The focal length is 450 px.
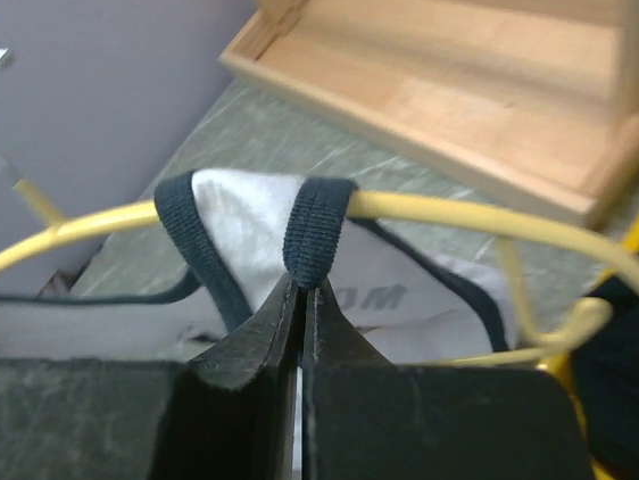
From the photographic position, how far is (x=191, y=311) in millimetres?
231

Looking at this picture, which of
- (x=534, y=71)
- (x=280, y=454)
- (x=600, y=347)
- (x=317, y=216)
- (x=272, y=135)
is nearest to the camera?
(x=280, y=454)

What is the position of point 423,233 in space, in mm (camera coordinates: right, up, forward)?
(107, 7, 461)

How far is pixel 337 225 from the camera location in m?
0.128

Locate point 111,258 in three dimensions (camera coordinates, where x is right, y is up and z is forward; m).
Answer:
(-0.322, -0.029, 0.693)

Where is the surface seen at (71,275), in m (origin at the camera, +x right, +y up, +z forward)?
(-0.419, -0.060, 0.751)

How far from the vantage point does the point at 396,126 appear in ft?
1.527

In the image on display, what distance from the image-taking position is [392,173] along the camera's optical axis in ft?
1.668

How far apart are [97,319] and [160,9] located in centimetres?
57.8

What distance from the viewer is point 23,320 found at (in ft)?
0.796

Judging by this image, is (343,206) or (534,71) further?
(534,71)

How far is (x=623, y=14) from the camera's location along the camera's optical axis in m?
0.286

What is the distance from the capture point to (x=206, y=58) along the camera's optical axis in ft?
2.422

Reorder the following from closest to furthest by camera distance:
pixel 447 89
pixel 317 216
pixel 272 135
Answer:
pixel 317 216, pixel 447 89, pixel 272 135

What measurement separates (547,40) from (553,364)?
36.2 centimetres

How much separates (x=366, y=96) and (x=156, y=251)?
36.8cm

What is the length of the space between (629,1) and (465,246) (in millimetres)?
229

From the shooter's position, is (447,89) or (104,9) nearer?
(447,89)

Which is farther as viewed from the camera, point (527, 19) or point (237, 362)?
point (527, 19)

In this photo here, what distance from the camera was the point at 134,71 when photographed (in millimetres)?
672

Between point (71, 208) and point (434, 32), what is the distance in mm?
601

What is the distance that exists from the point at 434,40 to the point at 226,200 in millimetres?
503

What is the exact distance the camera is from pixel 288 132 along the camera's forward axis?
2.033 ft
